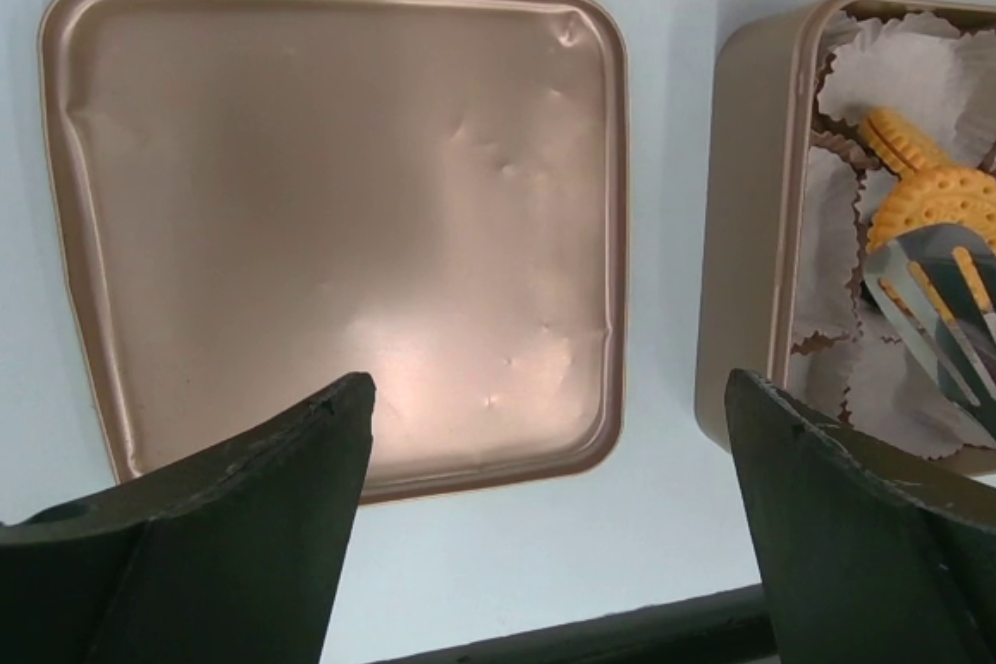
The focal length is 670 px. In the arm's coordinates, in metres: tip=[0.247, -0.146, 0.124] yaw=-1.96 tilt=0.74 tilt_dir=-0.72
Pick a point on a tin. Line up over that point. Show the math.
Tin: at (752, 233)
Spot straight below the gripper: (465, 298)
Error right in the image: about 0.102 m
Error up in the image: about 0.026 m
Image right, in the arm's axes = (cos(yaw), sin(yaw)) = (cos(-1.96), sin(-1.96)) = (-0.379, -0.925)
Image up, in the arm's axes = (-sin(yaw), cos(yaw)) = (0.925, -0.379)
Move = error right * image right + error up * image up = 0.102 * (-0.379, -0.925) + 0.026 * (0.925, -0.379) = (-0.015, -0.104) m
Goal = tip + move = (0.247, -0.146) + (-0.015, -0.104) = (0.232, -0.250) m
Length of the move = sqrt((-0.015)^2 + (-0.104)^2) = 0.105 m
Lined up before the move (within 0.02 m)? 0.105 >= 0.02, so no
